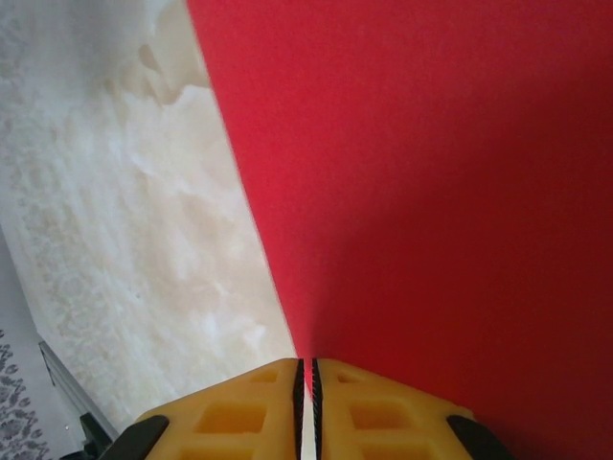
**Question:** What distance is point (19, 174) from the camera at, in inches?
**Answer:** 12.5 inches

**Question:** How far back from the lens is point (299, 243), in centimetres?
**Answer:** 9.1 centimetres

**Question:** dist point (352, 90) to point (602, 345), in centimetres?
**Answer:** 5.6 centimetres

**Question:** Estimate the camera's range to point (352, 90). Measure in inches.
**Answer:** 2.7 inches

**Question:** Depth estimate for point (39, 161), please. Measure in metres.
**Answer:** 0.259 metres

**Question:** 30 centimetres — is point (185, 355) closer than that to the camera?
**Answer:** yes

